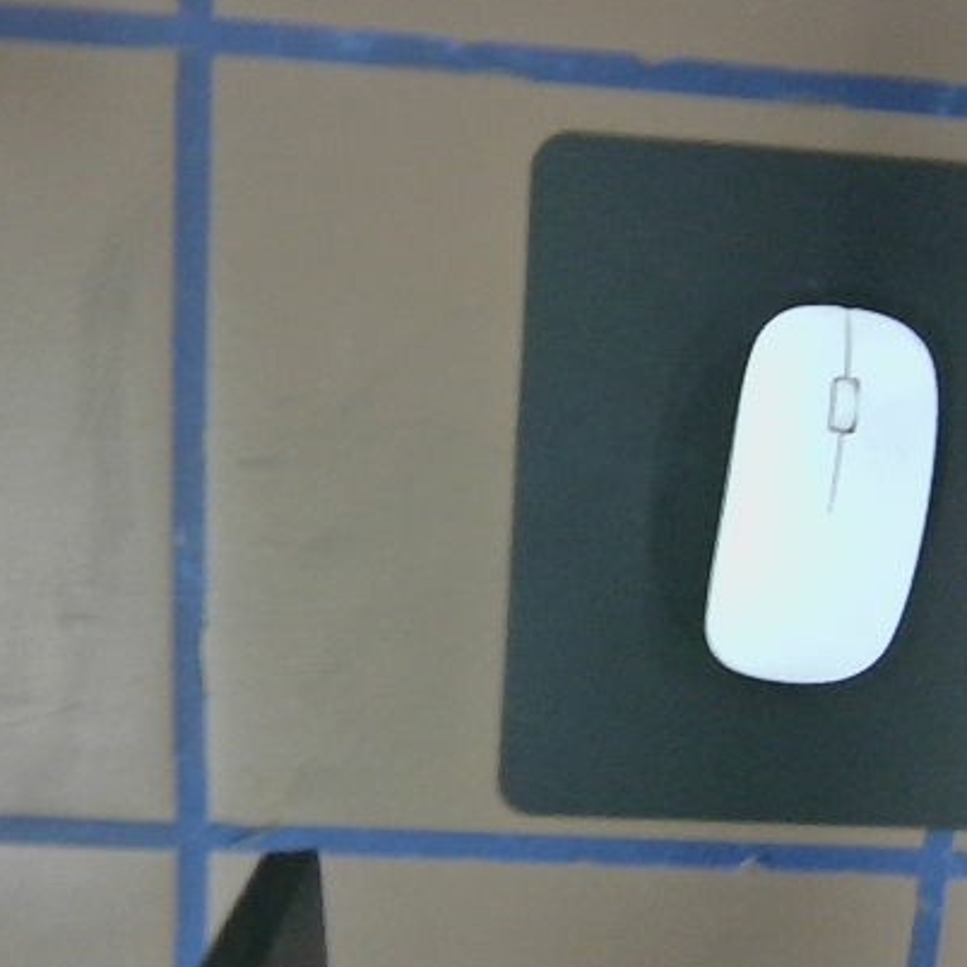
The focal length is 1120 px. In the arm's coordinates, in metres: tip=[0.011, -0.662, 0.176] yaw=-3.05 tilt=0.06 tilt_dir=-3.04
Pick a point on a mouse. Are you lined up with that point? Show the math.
Mouse: at (833, 458)
Spot straight below the gripper: (577, 593)
Gap right in the image: about 0.070 m
Gap up in the image: about 0.042 m
Image right, in the arm's axes = (cos(yaw), sin(yaw)) = (cos(-3.05), sin(-3.05)) = (-0.996, -0.091)
Image up, in the arm's axes = (-sin(yaw), cos(yaw)) = (0.091, -0.996)
Move = gap right * image right + gap up * image up = 0.070 * (-0.996, -0.091) + 0.042 * (0.091, -0.996) = (-0.066, -0.048) m
Target = tip + move = (0.011, -0.662) + (-0.066, -0.048) = (-0.055, -0.710) m
Distance to move = sqrt((-0.066)^2 + (-0.048)^2) = 0.082 m
Lined up (within 0.02 m)? 0.082 >= 0.02, so no
